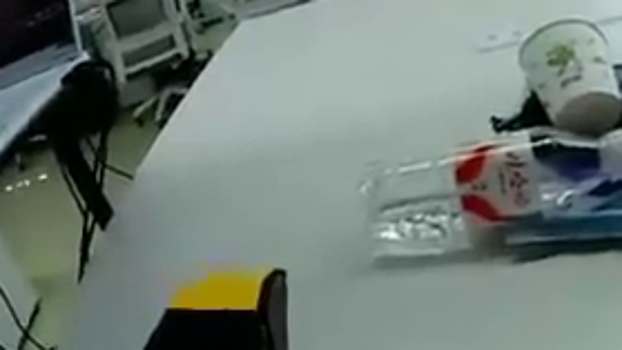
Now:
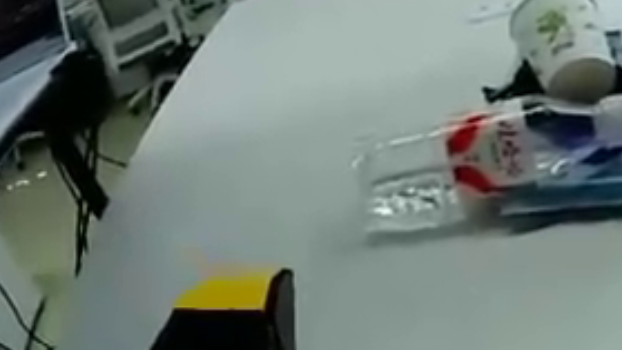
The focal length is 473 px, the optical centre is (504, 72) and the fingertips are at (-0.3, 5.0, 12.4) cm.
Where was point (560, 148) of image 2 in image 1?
[566, 179]
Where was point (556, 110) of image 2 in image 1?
[563, 142]
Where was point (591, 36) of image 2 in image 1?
[599, 70]
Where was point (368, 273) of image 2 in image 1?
[375, 296]
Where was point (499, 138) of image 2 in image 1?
[506, 169]
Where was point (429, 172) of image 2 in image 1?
[436, 199]
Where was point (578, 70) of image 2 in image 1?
[585, 103]
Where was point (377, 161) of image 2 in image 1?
[386, 187]
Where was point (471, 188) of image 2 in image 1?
[478, 216]
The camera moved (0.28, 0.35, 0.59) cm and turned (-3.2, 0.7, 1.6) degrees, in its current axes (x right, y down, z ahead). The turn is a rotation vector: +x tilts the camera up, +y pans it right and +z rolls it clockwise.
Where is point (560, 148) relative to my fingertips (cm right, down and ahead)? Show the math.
In image 1: (566, 179)
Lens distortion: small
With the camera's turn undone = (566, 179) rotated by (3.2, -0.7, -1.6) degrees = (562, 150)
Parallax in x = 562 - 560 = 2 px, too small to triangulate
Estimated depth ≈ 28.4 cm
Right of the camera = (x - centre x) · depth / focal length = (560 - 504) · 28.4 / 473 = 3.4 cm
Down from the camera = (y - centre y) · depth / focal length = (148 - 72) · 28.4 / 473 = 4.6 cm
From the fingertips = (right, down, depth) - fingertips = (3.4, 4.6, 28.4) - (-0.3, 5.0, 12.4) = (3.7, -0.4, 16.0) cm
Between the fingers? no
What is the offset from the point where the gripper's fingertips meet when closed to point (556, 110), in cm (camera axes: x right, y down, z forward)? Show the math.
In image 1: (563, 142)
Lens distortion: small
With the camera's turn undone = (563, 142) rotated by (3.2, -0.7, -1.6) degrees = (558, 114)
Parallax in y = 114 - 110 = 4 px, too small to triangulate
Estimated depth ≈ 28.2 cm
Right of the camera = (x - centre x) · depth / focal length = (556 - 504) · 28.2 / 473 = 3.1 cm
Down from the camera = (y - centre y) · depth / focal length = (110 - 72) · 28.2 / 473 = 2.3 cm
From the fingertips = (right, down, depth) - fingertips = (3.1, 2.3, 28.2) - (-0.3, 5.0, 12.4) = (3.4, -2.7, 15.8) cm
Between the fingers? no
